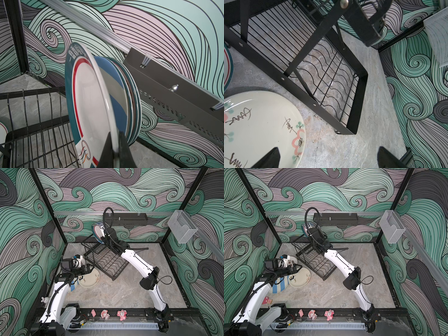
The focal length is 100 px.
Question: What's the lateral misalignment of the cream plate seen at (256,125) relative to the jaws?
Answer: left by 156 millimetres

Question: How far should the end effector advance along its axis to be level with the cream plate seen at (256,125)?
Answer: 109 millimetres

